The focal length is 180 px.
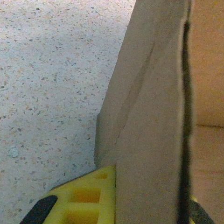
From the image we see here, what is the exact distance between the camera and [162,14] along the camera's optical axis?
0.066m

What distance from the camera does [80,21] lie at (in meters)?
0.240

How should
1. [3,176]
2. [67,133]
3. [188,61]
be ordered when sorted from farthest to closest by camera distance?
1. [67,133]
2. [3,176]
3. [188,61]

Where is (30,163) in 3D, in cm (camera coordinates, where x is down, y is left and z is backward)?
(4.2, 6.7, -14.9)

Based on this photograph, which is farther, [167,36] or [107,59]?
[107,59]

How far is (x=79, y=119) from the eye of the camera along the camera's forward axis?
180 mm

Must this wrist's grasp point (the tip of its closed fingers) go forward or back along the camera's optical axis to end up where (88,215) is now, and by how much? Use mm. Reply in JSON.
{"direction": "back", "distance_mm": 35}

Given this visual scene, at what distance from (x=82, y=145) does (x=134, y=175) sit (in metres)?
0.113

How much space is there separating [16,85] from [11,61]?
2.9 centimetres

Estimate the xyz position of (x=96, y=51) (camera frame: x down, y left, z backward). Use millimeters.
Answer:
(-75, 19, -226)

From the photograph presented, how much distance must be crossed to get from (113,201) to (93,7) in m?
0.272

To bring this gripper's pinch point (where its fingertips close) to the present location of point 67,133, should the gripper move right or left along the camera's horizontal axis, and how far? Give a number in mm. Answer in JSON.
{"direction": "left", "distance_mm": 45}

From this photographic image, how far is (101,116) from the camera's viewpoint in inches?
6.26

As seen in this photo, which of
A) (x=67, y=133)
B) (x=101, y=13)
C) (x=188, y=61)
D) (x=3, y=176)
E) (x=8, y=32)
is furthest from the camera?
(x=101, y=13)

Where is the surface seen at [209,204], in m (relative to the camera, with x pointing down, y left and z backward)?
(0.092, -0.098, -0.178)

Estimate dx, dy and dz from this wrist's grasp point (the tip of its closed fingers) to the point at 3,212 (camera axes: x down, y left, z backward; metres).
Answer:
(0.038, 0.081, -0.037)

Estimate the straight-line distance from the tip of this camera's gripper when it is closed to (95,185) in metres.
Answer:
0.025

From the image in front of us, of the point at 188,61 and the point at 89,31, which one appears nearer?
the point at 188,61

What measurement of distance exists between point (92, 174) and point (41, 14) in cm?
22.0

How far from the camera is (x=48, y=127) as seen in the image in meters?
0.167

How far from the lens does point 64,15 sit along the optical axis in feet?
0.769

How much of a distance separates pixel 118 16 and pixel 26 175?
244 millimetres

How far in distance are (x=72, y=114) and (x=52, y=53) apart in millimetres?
76

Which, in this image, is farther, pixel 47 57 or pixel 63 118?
pixel 47 57

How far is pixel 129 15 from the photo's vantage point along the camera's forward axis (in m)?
0.282

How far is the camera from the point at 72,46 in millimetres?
216

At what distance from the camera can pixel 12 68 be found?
18.0 cm
